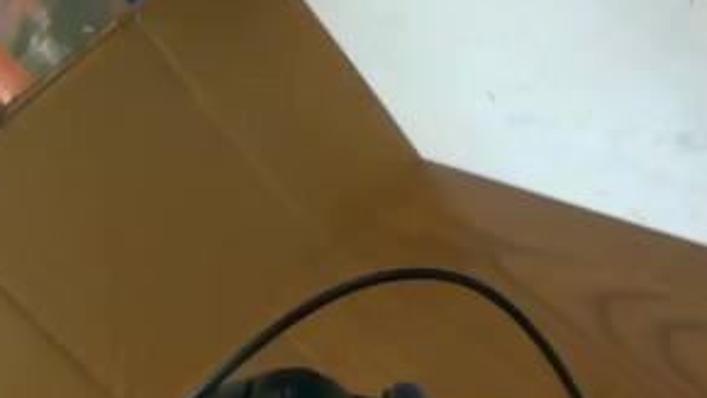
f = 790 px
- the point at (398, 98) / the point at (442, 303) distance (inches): 14
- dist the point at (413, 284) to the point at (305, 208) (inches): 10
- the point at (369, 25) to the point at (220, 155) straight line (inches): 12
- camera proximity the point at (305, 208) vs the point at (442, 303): point at (442, 303)
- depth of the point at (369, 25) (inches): 41
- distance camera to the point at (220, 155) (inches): 46
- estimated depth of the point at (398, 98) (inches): 47
